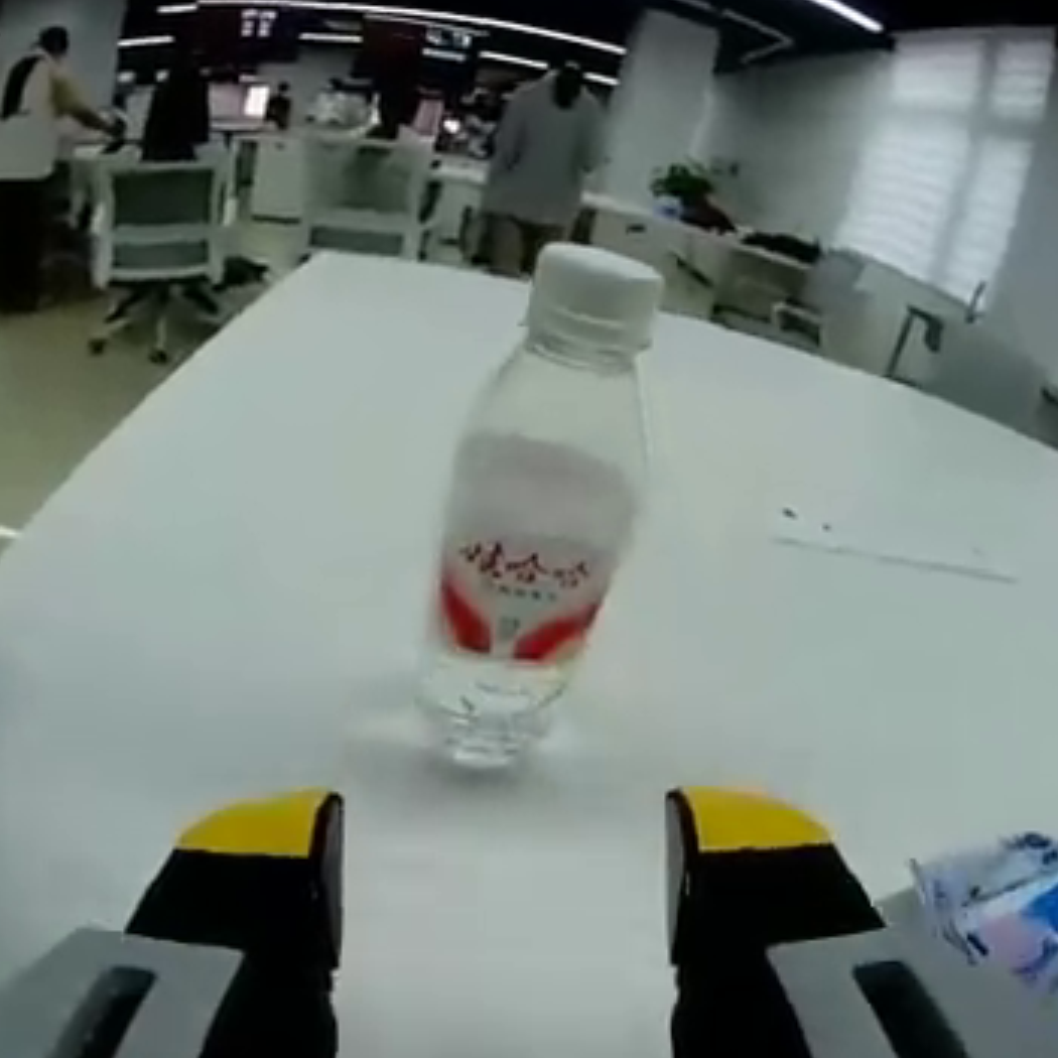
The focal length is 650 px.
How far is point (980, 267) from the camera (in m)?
2.452
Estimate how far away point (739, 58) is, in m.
4.685
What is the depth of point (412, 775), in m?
0.226
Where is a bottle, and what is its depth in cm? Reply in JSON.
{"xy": [548, 488], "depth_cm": 16.1}
